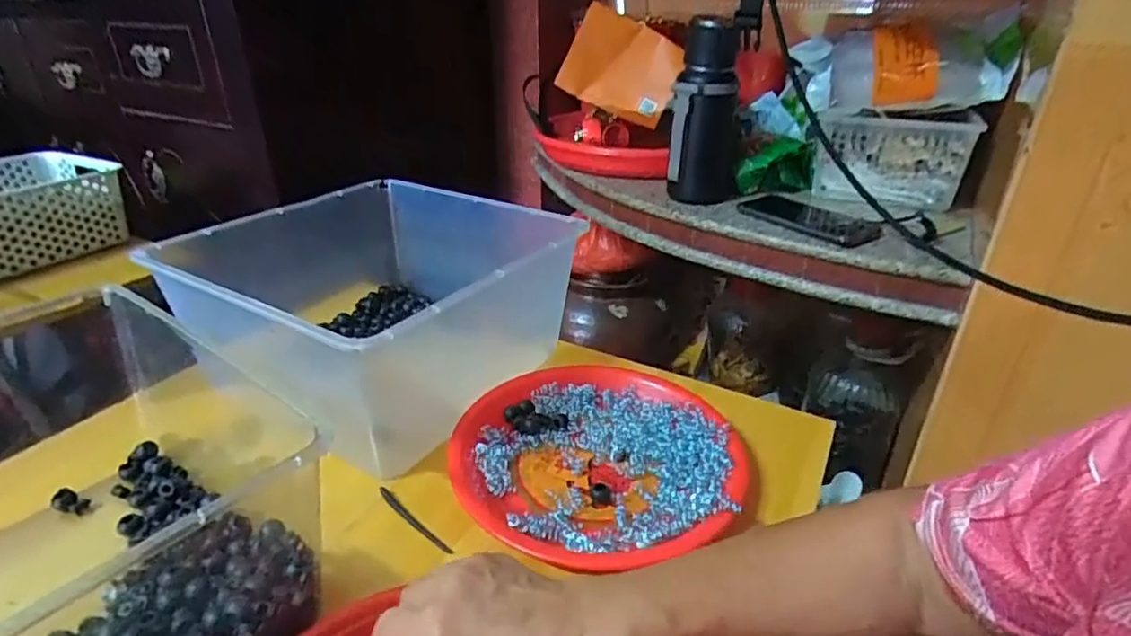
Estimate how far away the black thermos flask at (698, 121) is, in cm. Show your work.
Opposite edges: (707, 15), (701, 205)
True span parallel to the image plane ≈ 24.6 cm
Apparent span = √((707 − 701)² + (205 − 15)²) = 190 px
Focal length ≈ 610 px
Depth = focal length × true span / apparent span = 610 × 24.6 / 190 = 79.0 cm
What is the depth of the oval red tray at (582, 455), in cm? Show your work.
Opposite edges: (449, 468), (753, 468)
True span parallel to the image plane ≈ 24.5 cm
Apparent span = 753 − 449 = 304 px
Depth = focal length × true span / apparent span = 610 × 24.5 / 304 = 49.2 cm
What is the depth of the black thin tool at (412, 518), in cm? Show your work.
Opposite edges: (379, 487), (449, 554)
True span parallel to the image plane ≈ 7.0 cm
Apparent span = √((449 − 379)² + (554 − 487)²) = 97 px
Depth = focal length × true span / apparent span = 610 × 7.0 / 97 = 44.0 cm
